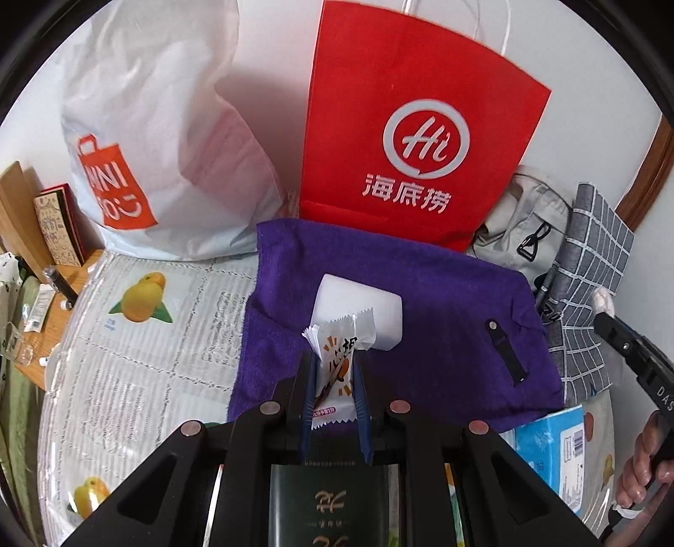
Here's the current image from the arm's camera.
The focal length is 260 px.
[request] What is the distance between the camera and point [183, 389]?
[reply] About 190 millimetres from the camera.
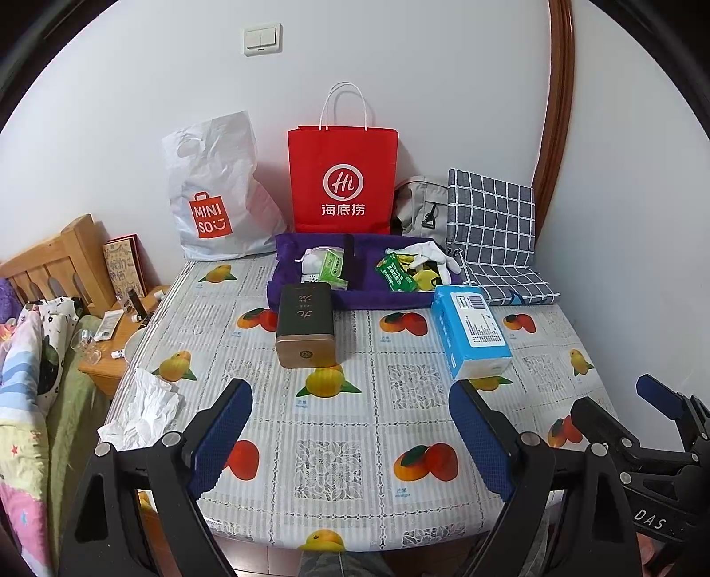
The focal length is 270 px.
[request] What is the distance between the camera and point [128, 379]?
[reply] About 330 millimetres from the camera.
